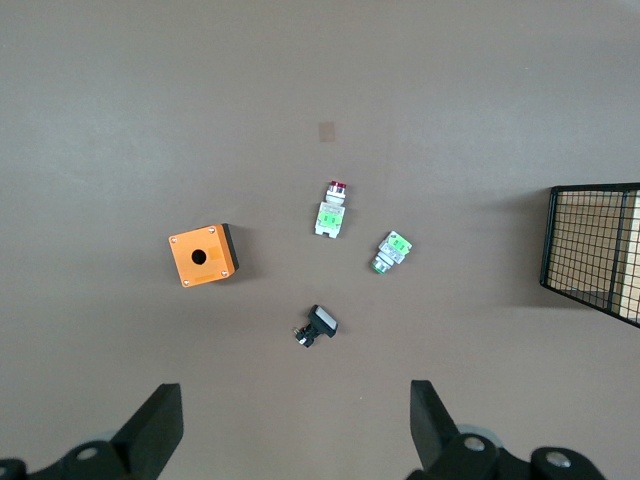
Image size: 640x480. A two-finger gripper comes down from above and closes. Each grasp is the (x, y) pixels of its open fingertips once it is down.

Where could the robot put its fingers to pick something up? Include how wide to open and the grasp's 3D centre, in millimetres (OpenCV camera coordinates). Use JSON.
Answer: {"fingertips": [[212, 221], [231, 277]], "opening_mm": 90, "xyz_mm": [-152, 8, 582]}

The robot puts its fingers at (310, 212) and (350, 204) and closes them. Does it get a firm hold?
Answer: Yes

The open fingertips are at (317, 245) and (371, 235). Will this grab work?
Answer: No

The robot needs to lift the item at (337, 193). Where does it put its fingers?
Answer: [[314, 204], [349, 213]]

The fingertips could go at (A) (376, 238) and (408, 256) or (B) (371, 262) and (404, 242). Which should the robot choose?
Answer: A

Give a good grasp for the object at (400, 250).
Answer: [[373, 241], [403, 263]]

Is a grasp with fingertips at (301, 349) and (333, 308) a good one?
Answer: Yes

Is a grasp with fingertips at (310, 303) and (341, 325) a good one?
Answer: Yes

